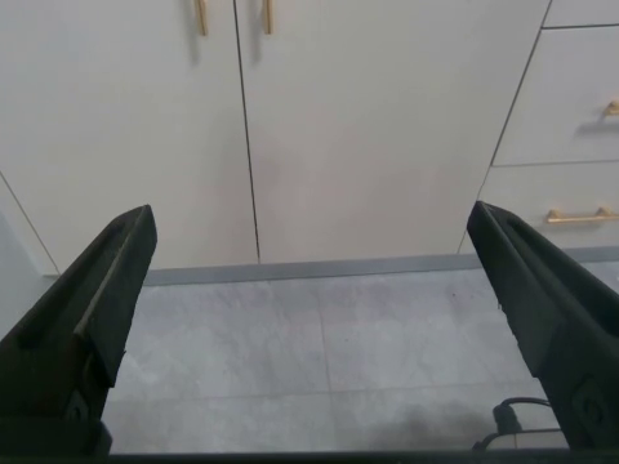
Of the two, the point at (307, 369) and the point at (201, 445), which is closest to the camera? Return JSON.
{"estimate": "point at (201, 445)"}
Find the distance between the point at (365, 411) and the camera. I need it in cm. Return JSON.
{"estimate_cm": 73.1}
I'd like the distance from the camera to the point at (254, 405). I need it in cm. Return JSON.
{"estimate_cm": 72.7}
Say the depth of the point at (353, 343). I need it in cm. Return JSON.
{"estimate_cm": 83.8}
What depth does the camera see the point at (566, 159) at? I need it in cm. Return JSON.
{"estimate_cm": 73.4}
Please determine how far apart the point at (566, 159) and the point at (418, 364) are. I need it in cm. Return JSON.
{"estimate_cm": 44.6}
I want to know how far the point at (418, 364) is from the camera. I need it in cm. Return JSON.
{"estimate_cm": 80.8}
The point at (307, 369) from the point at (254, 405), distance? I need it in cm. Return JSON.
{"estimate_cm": 12.0}
